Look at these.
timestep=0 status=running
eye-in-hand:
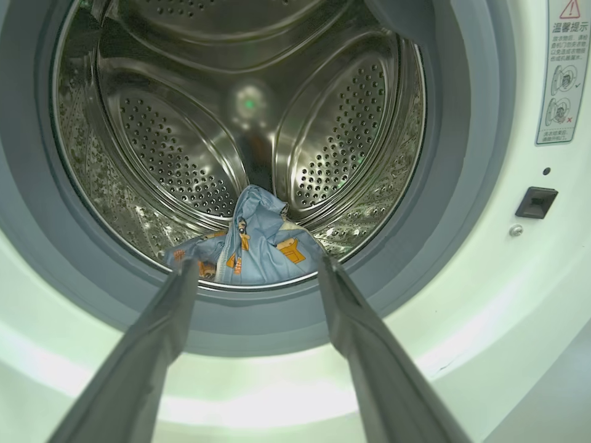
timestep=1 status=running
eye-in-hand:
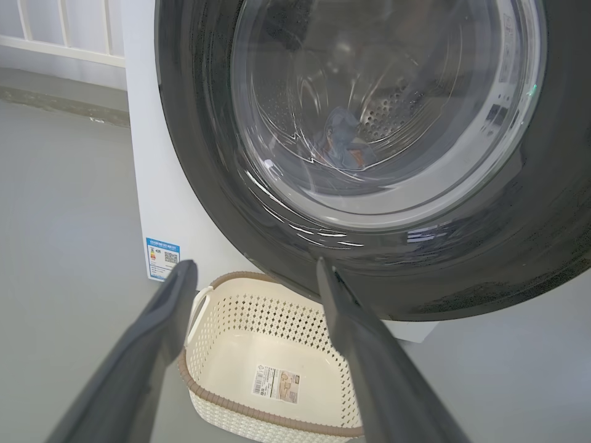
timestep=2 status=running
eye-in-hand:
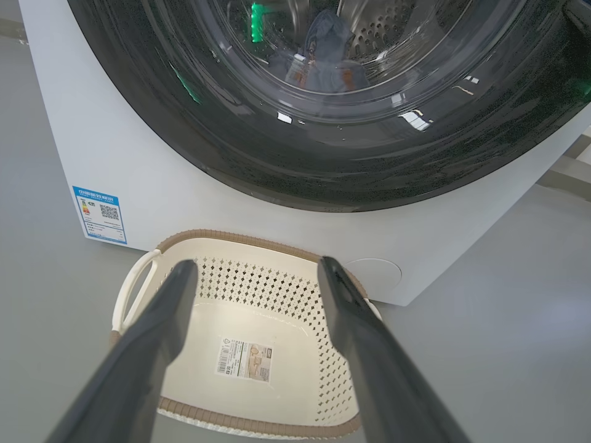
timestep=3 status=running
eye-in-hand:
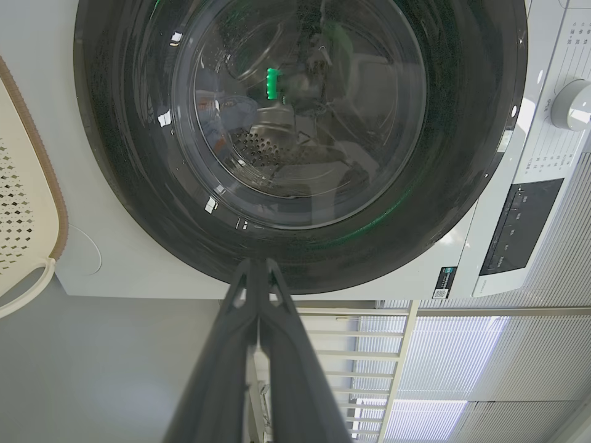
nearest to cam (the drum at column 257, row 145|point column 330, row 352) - The drum at column 257, row 145.
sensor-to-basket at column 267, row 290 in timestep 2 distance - 0.463 m.
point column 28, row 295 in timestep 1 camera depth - 0.497 m.
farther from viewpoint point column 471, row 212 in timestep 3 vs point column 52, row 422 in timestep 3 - Point column 52, row 422 in timestep 3.
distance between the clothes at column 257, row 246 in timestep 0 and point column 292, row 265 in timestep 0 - 0.047 m.
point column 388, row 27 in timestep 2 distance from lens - 0.279 m.
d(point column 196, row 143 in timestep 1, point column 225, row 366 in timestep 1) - 0.368 m.
